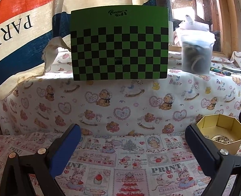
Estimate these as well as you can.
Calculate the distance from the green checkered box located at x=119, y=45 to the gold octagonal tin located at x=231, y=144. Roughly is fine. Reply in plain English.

The vector from the green checkered box located at x=119, y=45 to the gold octagonal tin located at x=231, y=144 has a length of 276 mm.

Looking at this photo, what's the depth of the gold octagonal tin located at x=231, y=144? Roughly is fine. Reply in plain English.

The depth of the gold octagonal tin located at x=231, y=144 is 149 mm.

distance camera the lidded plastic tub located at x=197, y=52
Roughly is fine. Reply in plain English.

The depth at the lidded plastic tub located at x=197, y=52 is 226 mm.

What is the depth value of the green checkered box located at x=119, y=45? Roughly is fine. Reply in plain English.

The distance between the lens and the green checkered box located at x=119, y=45 is 191 mm.

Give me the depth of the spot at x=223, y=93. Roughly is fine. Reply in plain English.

From where the picture was taken, the spot at x=223, y=93 is about 232 mm away.

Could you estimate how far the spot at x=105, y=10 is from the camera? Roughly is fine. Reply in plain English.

The depth of the spot at x=105, y=10 is 167 mm.

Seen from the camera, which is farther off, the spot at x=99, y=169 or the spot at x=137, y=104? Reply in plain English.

Comparing the spot at x=99, y=169 with the spot at x=137, y=104, the object at greater depth is the spot at x=137, y=104.

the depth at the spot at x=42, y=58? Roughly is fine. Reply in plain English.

In this image, the depth of the spot at x=42, y=58 is roughly 210 mm.

